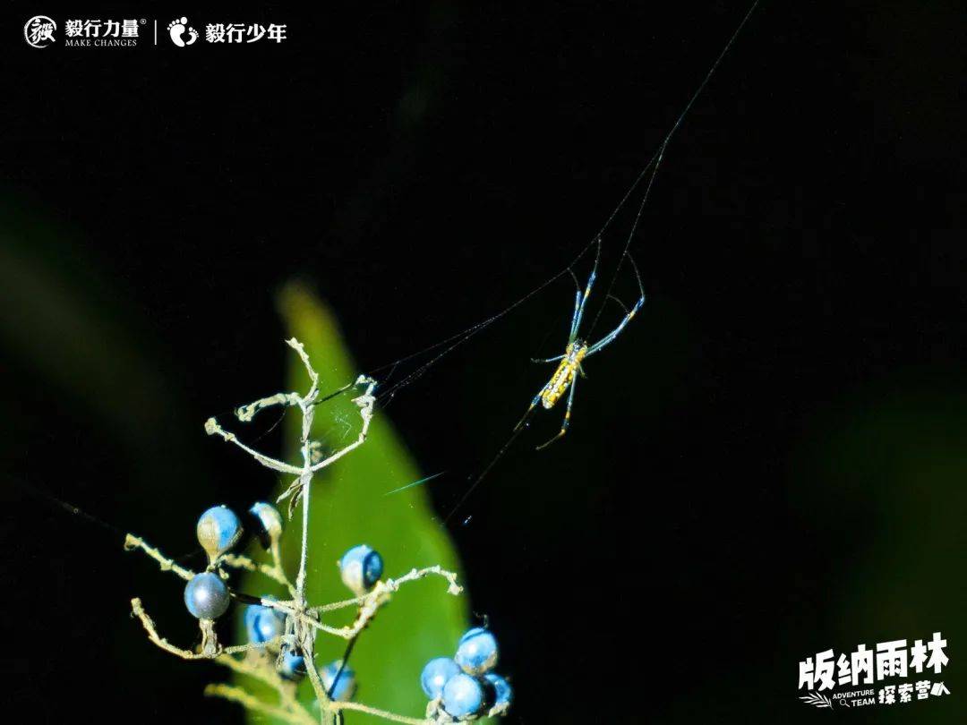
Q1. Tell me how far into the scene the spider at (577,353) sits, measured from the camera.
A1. approximately 16.7 cm

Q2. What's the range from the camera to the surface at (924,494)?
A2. approximately 18.4 cm

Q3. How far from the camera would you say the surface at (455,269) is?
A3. approximately 15.3 cm

